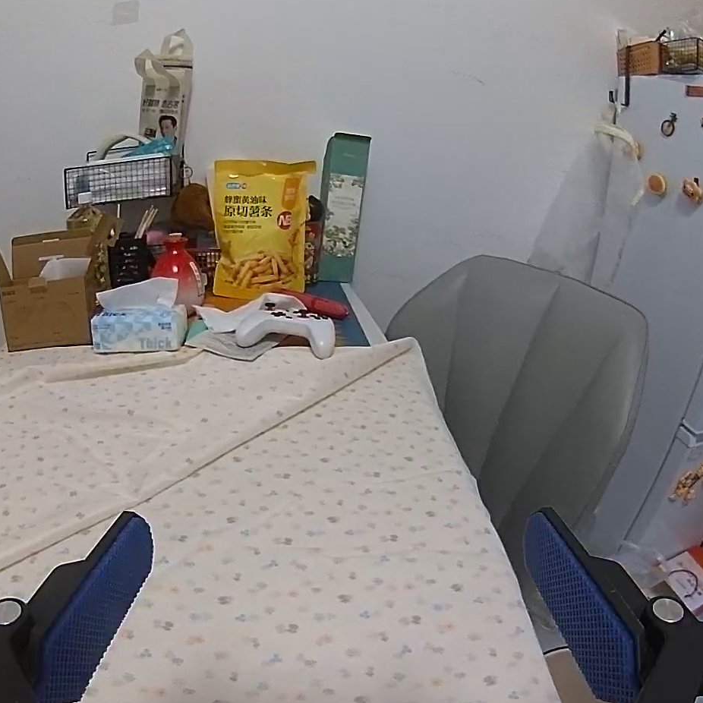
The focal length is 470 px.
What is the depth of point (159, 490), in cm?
41.2
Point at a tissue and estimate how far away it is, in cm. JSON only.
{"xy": [139, 320], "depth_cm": 64.4}
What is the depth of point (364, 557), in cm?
36.6
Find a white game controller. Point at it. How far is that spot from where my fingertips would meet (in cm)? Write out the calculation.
Where the fingertips would meet: pixel (334, 506), depth ≈ 13.1 cm
White game controller: pixel (282, 316), depth ≈ 72.7 cm
Forward = object depth - fingertip depth = 72.7 - 13.1 = 59.6 cm
Right of the fingertips ≈ -8.2 cm
Down from the fingertips ≈ -14.0 cm
Distance = √(forward² + right² + down²) = √(59.6² + (-8.2)² + (-14.0)²) = 61.8 cm
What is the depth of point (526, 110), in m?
1.015
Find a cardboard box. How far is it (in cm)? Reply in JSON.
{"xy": [42, 313], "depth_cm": 64.0}
